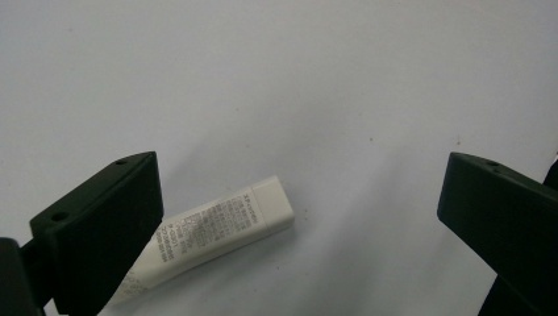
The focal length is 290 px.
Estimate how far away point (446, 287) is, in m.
0.119
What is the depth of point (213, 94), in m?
0.158
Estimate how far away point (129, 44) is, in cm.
17.4
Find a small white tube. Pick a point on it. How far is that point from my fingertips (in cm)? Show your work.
Where the fingertips would meet: at (304, 163), depth ~ 11.2 cm
Small white tube: at (217, 227), depth ~ 11.2 cm
Forward = object depth - fingertip depth = 11.2 - 11.2 = 0.0 cm
Right of the fingertips ~ -3.4 cm
Down from the fingertips ~ 2.5 cm
Straight-line distance = sqrt(forward**2 + right**2 + down**2) = sqrt(0.0**2 + (-3.4)**2 + 2.5**2) = 4.2 cm
